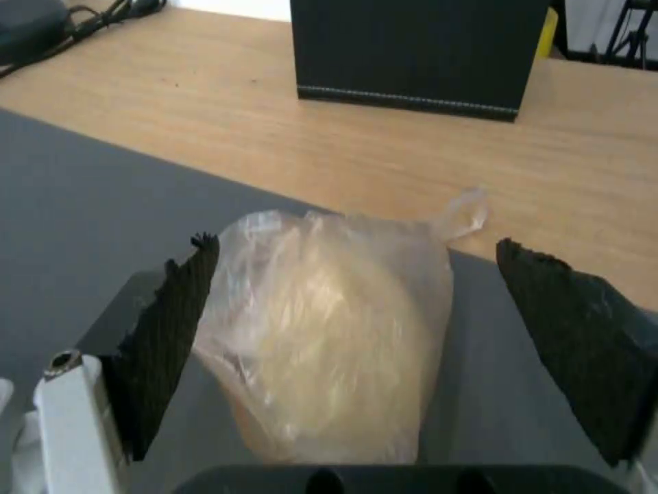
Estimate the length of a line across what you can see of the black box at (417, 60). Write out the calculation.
Physical size ≈ 19.4 cm
Opposite edges: (295, 60), (533, 60)
Apparent size = 533 − 295 = 238 px
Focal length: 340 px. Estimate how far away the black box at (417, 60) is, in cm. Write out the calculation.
Distance = focal length × physical size / apparent size = 340 × 19.4 / 238 = 27.7 cm
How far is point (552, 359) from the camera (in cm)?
9.5
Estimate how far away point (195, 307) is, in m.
0.104
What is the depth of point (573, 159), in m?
0.249
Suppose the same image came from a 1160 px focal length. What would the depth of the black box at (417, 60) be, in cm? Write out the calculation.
Distance = focal length × physical size / apparent size = 1160 × 19.4 / 238 = 94.6 cm
